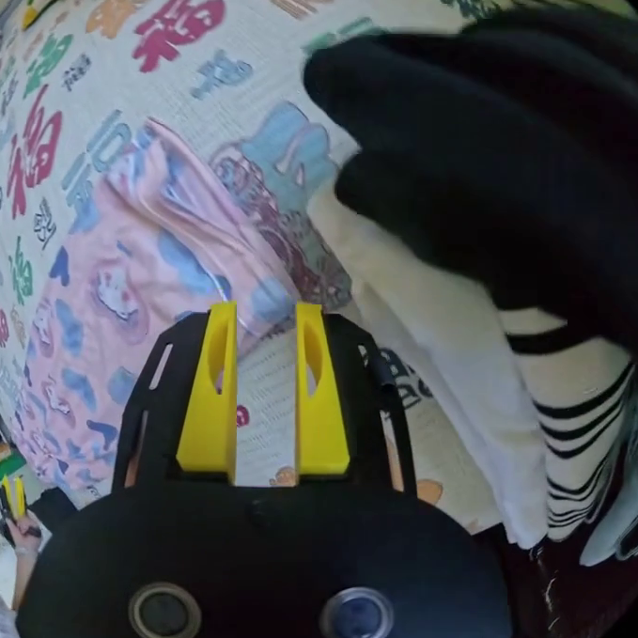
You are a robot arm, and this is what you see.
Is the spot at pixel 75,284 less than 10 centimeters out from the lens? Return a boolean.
False
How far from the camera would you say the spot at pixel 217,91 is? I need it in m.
Maybe 0.159 meters.
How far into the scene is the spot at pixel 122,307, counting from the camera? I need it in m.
Maybe 0.217 meters.
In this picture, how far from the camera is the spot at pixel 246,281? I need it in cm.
Around 19.4 centimeters.
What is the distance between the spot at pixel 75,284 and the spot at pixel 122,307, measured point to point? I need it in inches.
Close to 3.4 inches.
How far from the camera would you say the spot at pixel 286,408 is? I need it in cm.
It's roughly 22.5 centimeters from the lens.
